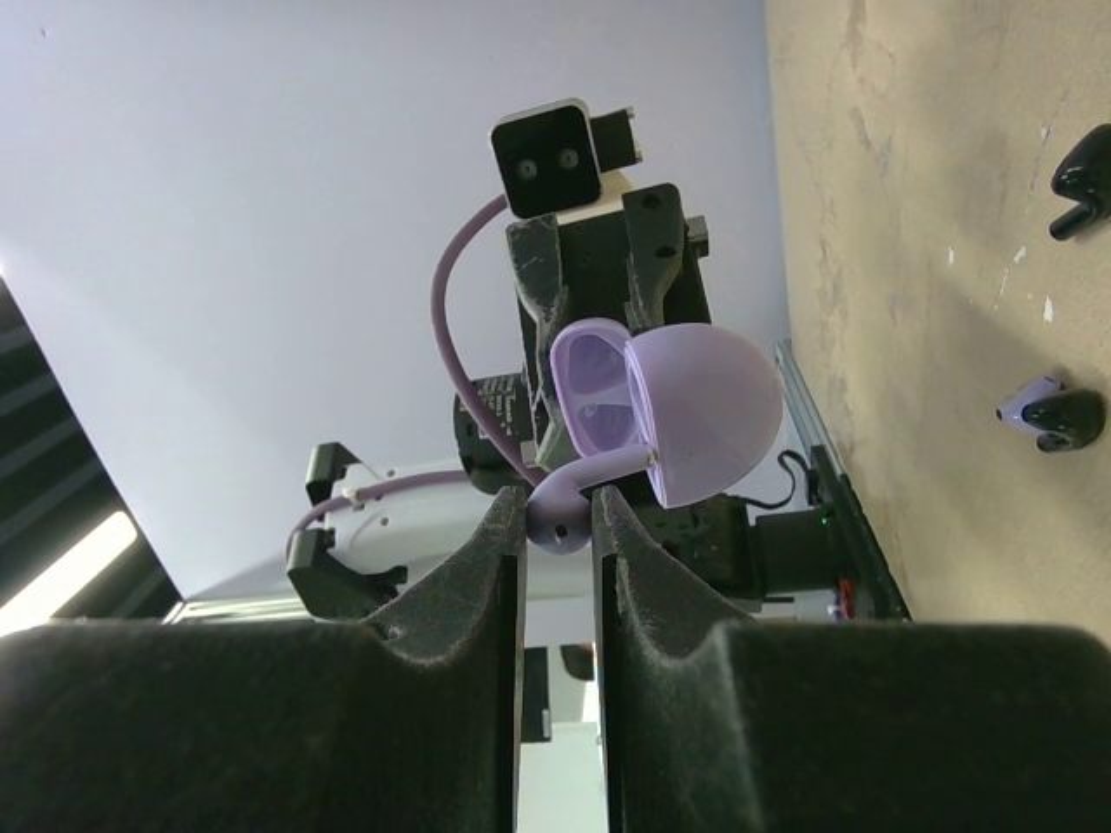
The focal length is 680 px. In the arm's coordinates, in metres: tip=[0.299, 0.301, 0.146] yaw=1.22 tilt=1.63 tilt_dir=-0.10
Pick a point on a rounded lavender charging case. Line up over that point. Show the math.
Rounded lavender charging case: at (677, 403)
Going straight down, the gripper lands at: (565, 497)
Offset right in the picture: about -0.006 m, ignoring height (the point only appears right of the landing spot because of the viewpoint)
Offset up in the picture: about -0.017 m, ignoring height (the point only appears above the landing spot because of the viewpoint)
Picture right, in the arm's axes = (cos(yaw), sin(yaw)) = (cos(1.22), sin(1.22)) = (0.344, 0.939)
Picture up, in the arm's axes = (-sin(yaw), cos(yaw)) = (-0.939, 0.344)
Move = offset right * picture right + offset up * picture up = -0.006 * (0.344, 0.939) + (-0.017) * (-0.939, 0.344) = (0.014, -0.011) m
Goal = tip + move = (0.299, 0.301) + (0.014, -0.011) = (0.313, 0.290) m
Distance to move = sqrt(0.014^2 + (-0.011)^2) = 0.018 m
Lined up to begin with (within 0.02 m)? 0.018 < 0.02, so yes
